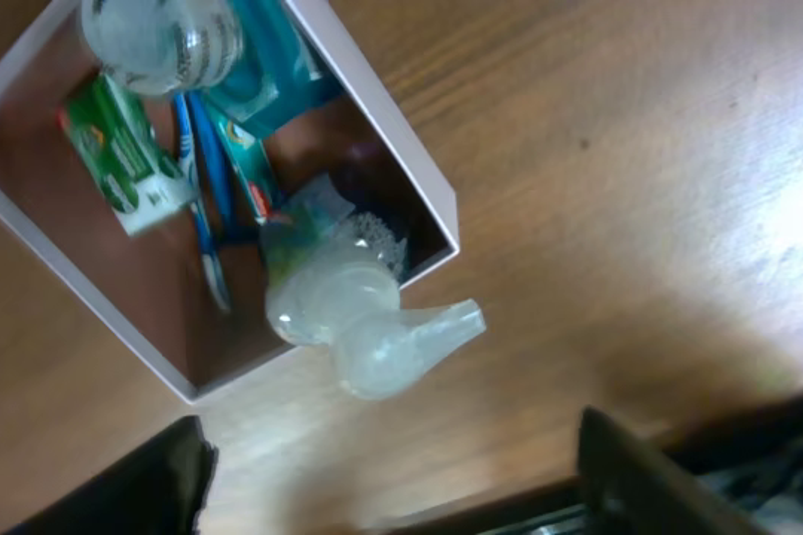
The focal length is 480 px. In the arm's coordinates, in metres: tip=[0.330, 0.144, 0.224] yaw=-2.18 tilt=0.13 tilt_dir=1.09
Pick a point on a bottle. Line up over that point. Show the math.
Bottle: pixel (335, 302)
Spot straight below the gripper: (423, 163)
Gap right in the image ~ -0.028 m
Gap up in the image ~ -0.026 m
Image right, in the arm's axes = (cos(yaw), sin(yaw)) = (cos(-2.18), sin(-2.18)) = (-0.572, -0.820)
Image up, in the arm's axes = (-sin(yaw), cos(yaw)) = (0.820, -0.572)
Move = gap right * image right + gap up * image up = -0.028 * (-0.572, -0.820) + (-0.026) * (0.820, -0.572) = (-0.005, 0.038) m
Target = tip + move = (0.330, 0.144) + (-0.005, 0.038) = (0.325, 0.182) m
Length of the move = sqrt((-0.005)**2 + 0.038**2) = 0.038 m
Lined up to begin with (within 0.02 m)? 0.038 >= 0.02, so no
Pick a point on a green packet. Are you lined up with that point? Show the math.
Green packet: pixel (143, 185)
Spot straight below the gripper: (423, 163)
Gap right in the image ~ -0.167 m
Gap up in the image ~ -0.009 m
Image right, in the arm's axes = (cos(yaw), sin(yaw)) = (cos(-2.18), sin(-2.18)) = (-0.572, -0.820)
Image up, in the arm's axes = (-sin(yaw), cos(yaw)) = (0.820, -0.572)
Move = gap right * image right + gap up * image up = -0.167 * (-0.572, -0.820) + (-0.009) * (0.820, -0.572) = (0.088, 0.142) m
Target = tip + move = (0.330, 0.144) + (0.088, 0.142) = (0.418, 0.286) m
Length of the move = sqrt(0.088**2 + 0.142**2) = 0.167 m
Lined up (within 0.02 m)? 0.167 >= 0.02, so no
